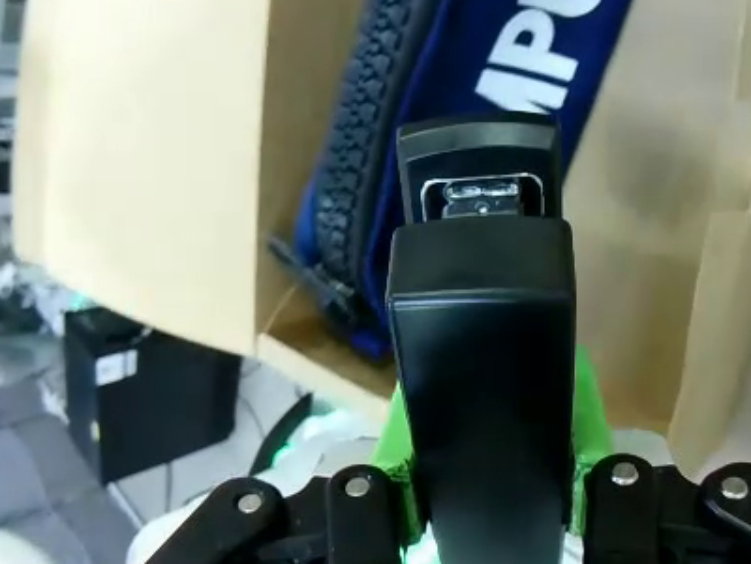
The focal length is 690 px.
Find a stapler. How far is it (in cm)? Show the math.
Pixel: (481, 326)
Opposite edges: (398, 360), (573, 360)
Apparent span = 573 − 398 = 175 px
Physical span ≈ 2.6 cm
Distance = focal length × physical span / apparent span = 690 × 2.6 / 175 = 10.3 cm
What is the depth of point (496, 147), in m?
0.129
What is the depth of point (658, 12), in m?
0.249
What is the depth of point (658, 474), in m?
0.102
